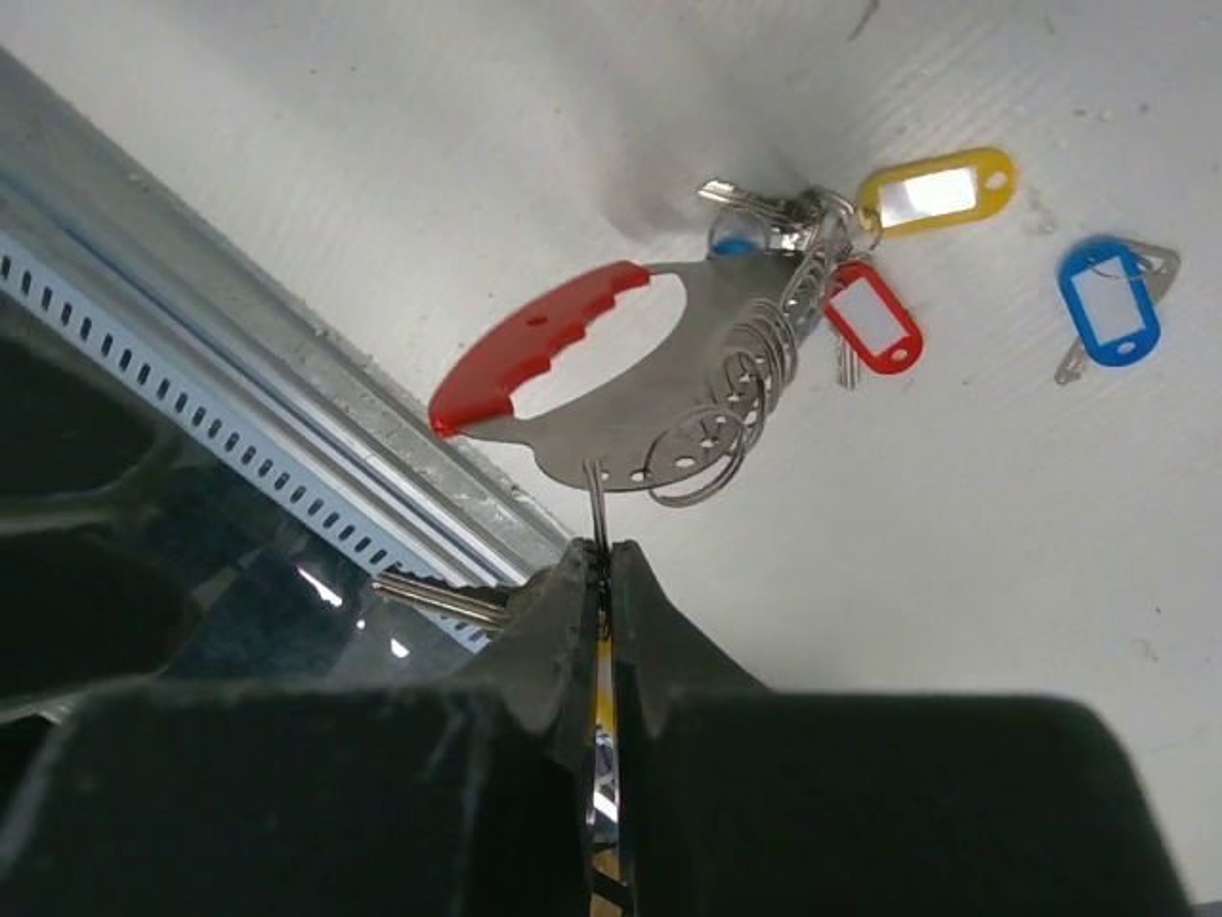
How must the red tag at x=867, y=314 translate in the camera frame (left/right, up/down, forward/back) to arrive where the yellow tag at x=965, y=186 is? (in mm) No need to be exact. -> Right 21 mm, up 35 mm and back 31 mm.
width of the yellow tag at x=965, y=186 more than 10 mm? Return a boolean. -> True
